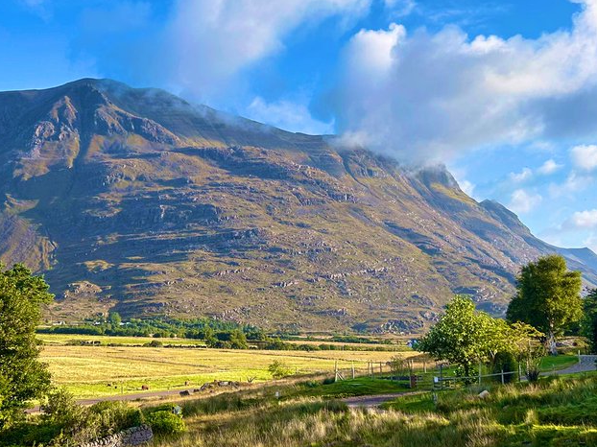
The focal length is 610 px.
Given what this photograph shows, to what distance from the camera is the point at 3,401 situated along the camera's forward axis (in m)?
47.9

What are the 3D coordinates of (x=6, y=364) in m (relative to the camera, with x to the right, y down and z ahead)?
(-24.90, 12.01, 49.83)

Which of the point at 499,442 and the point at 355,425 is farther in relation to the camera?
the point at 355,425

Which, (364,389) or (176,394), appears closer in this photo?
(364,389)

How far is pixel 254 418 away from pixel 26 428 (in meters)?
18.8

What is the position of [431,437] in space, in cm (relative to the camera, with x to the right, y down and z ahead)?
(633, 1053, 3155)

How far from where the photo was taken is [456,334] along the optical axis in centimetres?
4975

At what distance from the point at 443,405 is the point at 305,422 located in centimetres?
875

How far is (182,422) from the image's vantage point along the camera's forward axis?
4502 centimetres

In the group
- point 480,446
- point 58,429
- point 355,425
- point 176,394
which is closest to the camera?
point 480,446

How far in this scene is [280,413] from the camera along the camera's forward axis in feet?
144

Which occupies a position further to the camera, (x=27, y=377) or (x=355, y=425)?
(x=27, y=377)

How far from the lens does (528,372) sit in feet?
165

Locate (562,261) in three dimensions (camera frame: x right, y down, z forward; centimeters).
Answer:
(3350, 482, 8389)

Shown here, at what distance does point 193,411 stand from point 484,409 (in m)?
25.1

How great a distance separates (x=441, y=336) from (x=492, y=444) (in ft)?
72.2

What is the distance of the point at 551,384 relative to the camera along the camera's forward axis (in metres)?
42.2

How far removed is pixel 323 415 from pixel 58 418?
21.6 metres

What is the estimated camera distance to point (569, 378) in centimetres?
4483

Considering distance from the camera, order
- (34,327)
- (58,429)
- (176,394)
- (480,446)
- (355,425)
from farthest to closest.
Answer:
(176,394)
(34,327)
(58,429)
(355,425)
(480,446)

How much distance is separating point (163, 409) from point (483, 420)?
81.6ft

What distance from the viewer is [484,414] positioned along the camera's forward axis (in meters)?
34.9

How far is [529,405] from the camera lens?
36.7 m
